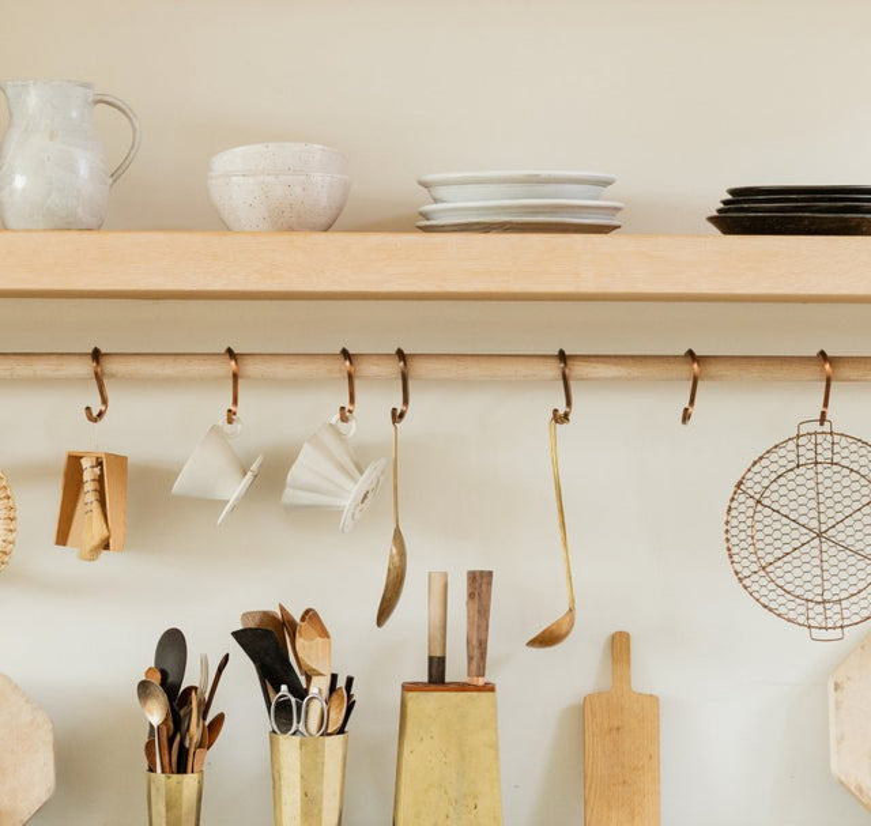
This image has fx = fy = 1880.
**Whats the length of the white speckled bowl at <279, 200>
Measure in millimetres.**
close to 160 millimetres

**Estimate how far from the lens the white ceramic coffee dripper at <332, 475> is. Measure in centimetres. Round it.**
I'd say 237 centimetres.

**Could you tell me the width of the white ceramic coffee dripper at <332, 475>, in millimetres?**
Just about 129 millimetres.

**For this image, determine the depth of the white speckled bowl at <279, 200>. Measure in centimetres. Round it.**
224 centimetres or so.

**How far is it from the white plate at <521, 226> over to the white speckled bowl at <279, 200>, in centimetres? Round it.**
Roughly 29 centimetres in a straight line.

